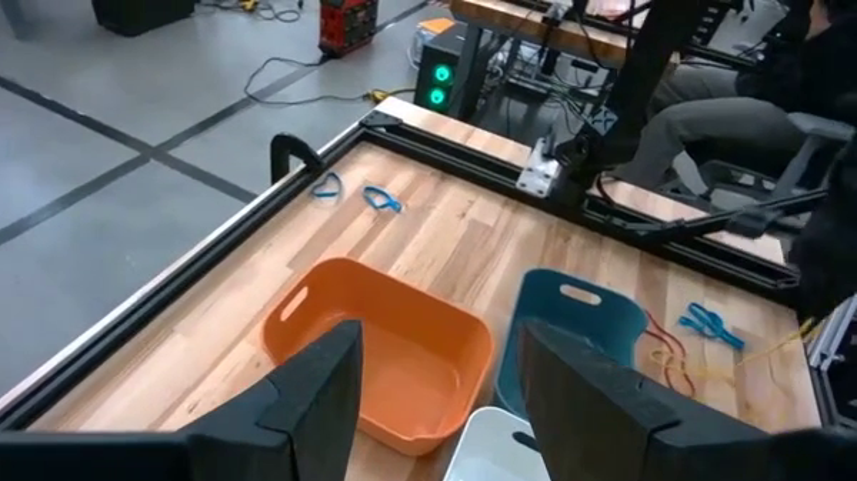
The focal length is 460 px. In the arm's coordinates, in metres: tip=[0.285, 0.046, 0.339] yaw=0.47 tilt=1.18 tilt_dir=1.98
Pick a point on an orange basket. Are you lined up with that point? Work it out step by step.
Orange basket: pixel (426, 341)
Spot straight below the gripper: below the image
Gap right in the image: about 0.059 m
Gap up in the image: about 0.256 m
Image right, in the arm's axes = (cos(yaw), sin(yaw)) = (cos(0.47), sin(0.47)) = (0.892, 0.453)
Image up, in the arm's axes = (-sin(yaw), cos(yaw)) = (-0.453, 0.892)
Move = gap right * image right + gap up * image up = 0.059 * (0.892, 0.453) + 0.256 * (-0.453, 0.892) = (-0.063, 0.255) m
New position = tip + move = (0.285, 0.046) + (-0.063, 0.255) = (0.222, 0.301) m
Distance to move = sqrt((-0.063)^2 + 0.255^2) = 0.263 m
Lined up (within 0.02 m)? 0.263 >= 0.02, so no
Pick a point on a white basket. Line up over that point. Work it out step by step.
White basket: pixel (496, 464)
Spot straight below the gripper: below the image
Gap right in the image: about 0.124 m
Gap up in the image: about 0.125 m
Image right, in the arm's axes = (cos(yaw), sin(yaw)) = (cos(0.47), sin(0.47)) = (0.892, 0.453)
Image up, in the arm's axes = (-sin(yaw), cos(yaw)) = (-0.453, 0.892)
Move = gap right * image right + gap up * image up = 0.124 * (0.892, 0.453) + 0.125 * (-0.453, 0.892) = (0.054, 0.168) m
New position = tip + move = (0.285, 0.046) + (0.054, 0.168) = (0.339, 0.214) m
Distance to move = sqrt(0.054^2 + 0.168^2) = 0.176 m
Lined up before the move (within 0.02 m)? 0.176 >= 0.02, so no
